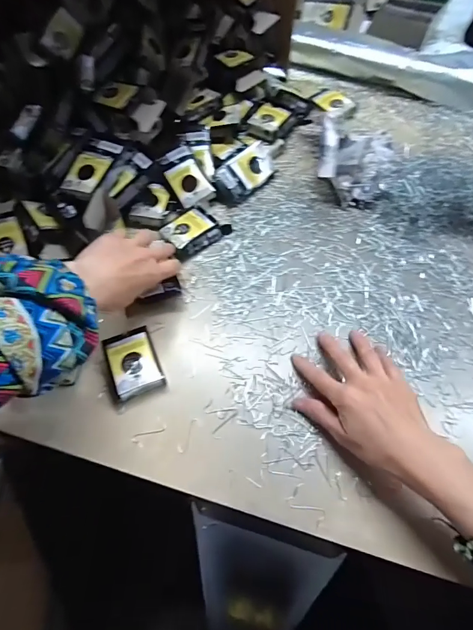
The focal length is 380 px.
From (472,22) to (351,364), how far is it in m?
0.82

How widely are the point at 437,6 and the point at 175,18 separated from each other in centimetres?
51.4

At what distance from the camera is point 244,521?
38.0 centimetres

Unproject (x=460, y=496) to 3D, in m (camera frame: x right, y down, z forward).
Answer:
(0.169, 0.137, 0.299)

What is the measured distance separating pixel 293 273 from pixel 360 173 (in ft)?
0.62

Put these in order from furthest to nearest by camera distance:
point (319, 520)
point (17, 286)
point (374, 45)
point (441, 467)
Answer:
point (374, 45) → point (319, 520) → point (441, 467) → point (17, 286)

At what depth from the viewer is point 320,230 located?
534 mm

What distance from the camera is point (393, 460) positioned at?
332mm

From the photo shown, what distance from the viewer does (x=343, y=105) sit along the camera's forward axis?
2.085 ft

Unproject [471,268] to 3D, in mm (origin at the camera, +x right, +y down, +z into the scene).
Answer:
(302, -60, 492)

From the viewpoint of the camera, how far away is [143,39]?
55.8 cm

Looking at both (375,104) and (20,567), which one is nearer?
(20,567)

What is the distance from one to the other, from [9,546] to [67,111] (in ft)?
1.81

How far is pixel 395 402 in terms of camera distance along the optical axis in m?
0.36

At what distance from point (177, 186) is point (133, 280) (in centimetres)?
20.7

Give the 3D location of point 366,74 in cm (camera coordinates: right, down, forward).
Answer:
(24.5, -45.6, 69.5)

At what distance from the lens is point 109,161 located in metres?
0.48

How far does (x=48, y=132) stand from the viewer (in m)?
0.49

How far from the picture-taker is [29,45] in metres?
0.53

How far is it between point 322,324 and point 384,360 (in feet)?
0.27

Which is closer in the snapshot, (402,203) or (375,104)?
(402,203)

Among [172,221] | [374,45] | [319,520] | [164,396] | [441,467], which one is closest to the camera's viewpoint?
[441,467]

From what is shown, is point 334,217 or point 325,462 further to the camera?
point 334,217
